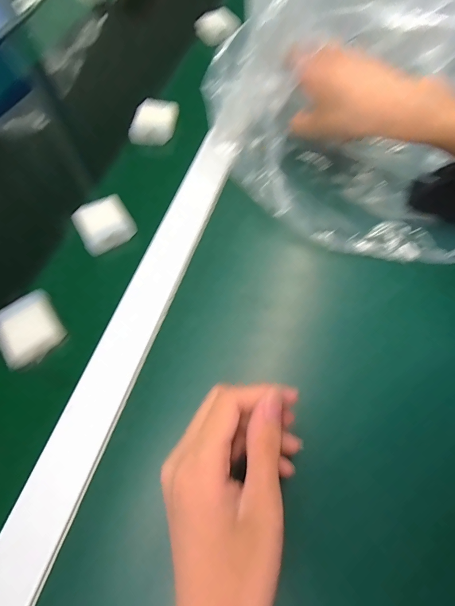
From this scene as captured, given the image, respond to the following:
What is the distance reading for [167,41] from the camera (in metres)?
1.250

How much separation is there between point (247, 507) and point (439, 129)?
0.300m

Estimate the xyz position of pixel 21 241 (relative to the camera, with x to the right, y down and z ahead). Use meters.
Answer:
(-0.334, -0.100, 0.545)

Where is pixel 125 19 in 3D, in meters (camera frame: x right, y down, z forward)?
(-0.357, -0.995, 1.175)

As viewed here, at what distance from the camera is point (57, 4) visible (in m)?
0.641

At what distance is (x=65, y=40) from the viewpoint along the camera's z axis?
69.8cm

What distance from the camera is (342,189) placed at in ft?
1.176

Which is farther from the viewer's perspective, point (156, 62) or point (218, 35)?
point (156, 62)

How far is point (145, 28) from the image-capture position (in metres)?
1.207

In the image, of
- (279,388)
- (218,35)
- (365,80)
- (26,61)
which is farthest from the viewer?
(26,61)

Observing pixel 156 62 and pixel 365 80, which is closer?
pixel 365 80

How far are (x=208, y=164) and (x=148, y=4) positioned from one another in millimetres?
1247

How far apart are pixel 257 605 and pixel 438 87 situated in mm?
362

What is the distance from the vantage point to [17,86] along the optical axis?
22.24 inches

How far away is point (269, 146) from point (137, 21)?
1.277 meters

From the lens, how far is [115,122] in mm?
1337

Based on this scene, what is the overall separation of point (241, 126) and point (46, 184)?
0.628 m

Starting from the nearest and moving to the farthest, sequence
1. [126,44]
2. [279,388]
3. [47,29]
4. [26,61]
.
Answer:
[279,388] → [26,61] → [47,29] → [126,44]

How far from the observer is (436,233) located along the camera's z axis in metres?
0.309

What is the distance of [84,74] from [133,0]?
11.56 inches

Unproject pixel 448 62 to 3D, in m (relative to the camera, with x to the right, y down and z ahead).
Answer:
(0.224, -0.244, 0.339)

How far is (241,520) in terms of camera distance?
16.6 cm

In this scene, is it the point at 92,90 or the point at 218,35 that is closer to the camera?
the point at 218,35
